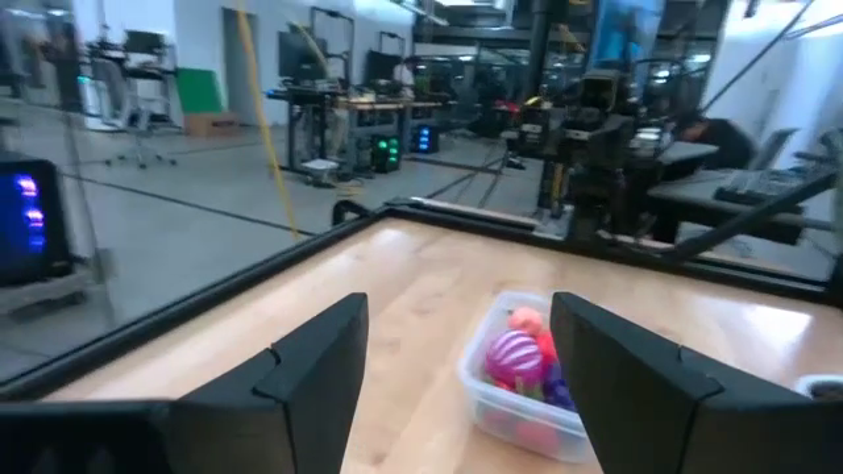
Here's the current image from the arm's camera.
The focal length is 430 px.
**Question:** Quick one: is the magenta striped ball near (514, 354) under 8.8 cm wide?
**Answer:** Yes

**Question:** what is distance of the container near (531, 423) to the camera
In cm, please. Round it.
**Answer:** The camera is separated from the container near (531, 423) by 30 cm.

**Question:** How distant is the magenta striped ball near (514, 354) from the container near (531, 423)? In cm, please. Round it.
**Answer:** The magenta striped ball near (514, 354) lies at a distance from the container near (531, 423) of about 6 cm.

